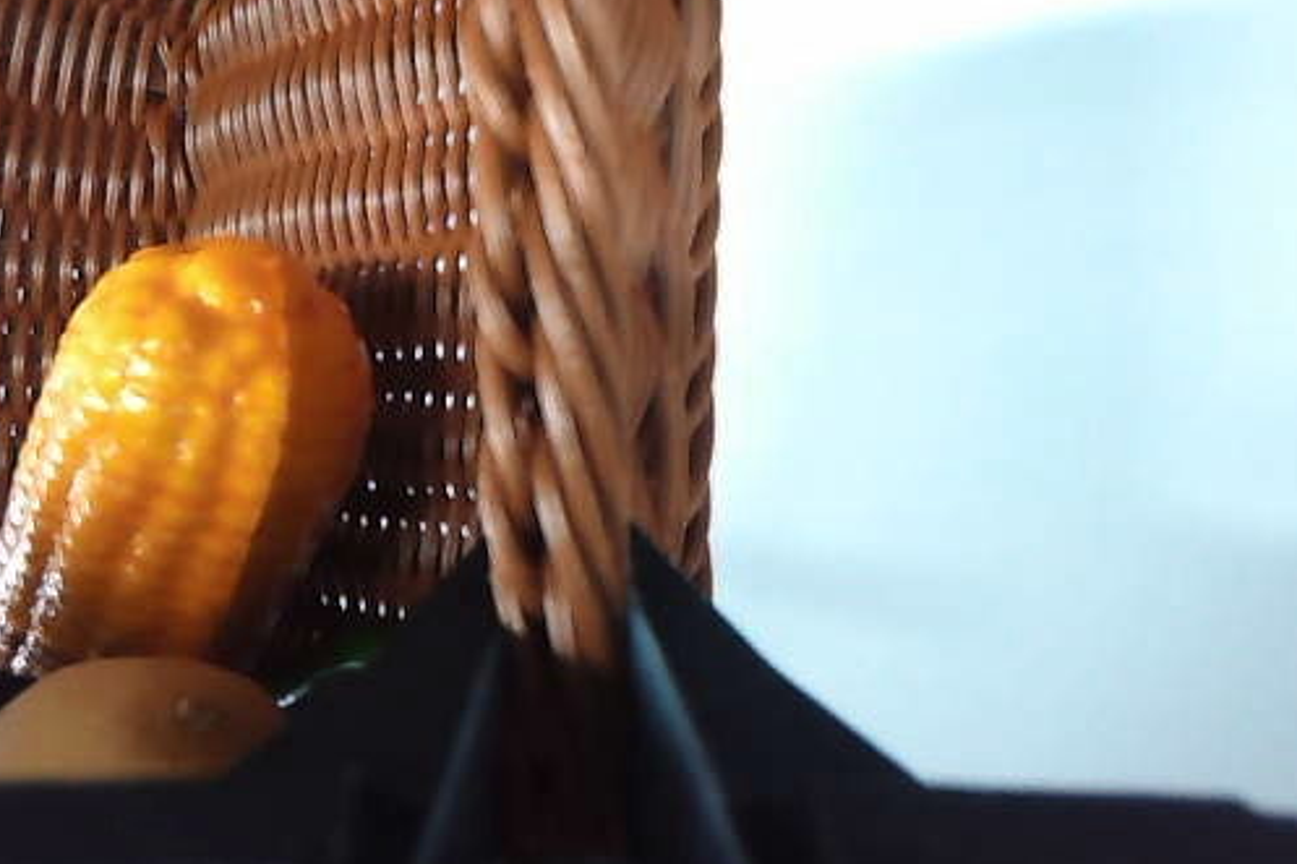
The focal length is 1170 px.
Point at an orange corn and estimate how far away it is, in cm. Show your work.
Position in the image: (191, 450)
Endpoints: (29, 428), (326, 512)
Size in the image = √((326 − 29)² + (512 − 428)²) = 309 px
True size ≈ 4.9 cm
Depth = focal length × true size ÷ size in the image = 1170 × 4.9 ÷ 309 = 18.6 cm
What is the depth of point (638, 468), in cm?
12.3
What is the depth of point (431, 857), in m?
0.081
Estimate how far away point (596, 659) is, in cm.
10.6
